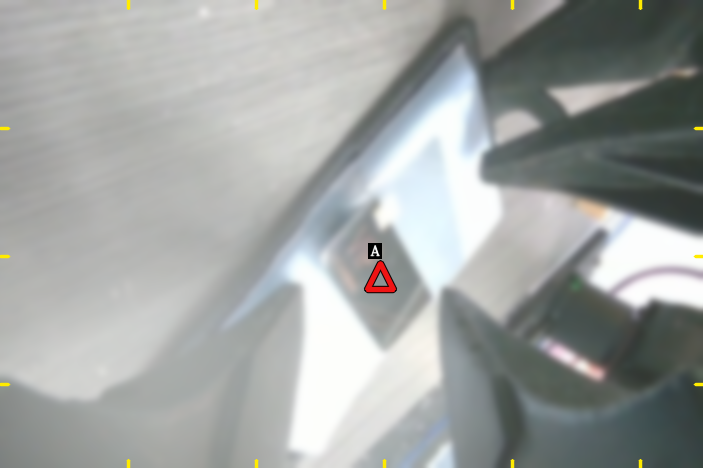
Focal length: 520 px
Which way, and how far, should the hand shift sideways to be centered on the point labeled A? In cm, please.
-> Right: 0.3 cm
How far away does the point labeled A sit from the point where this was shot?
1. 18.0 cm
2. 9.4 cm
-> 1
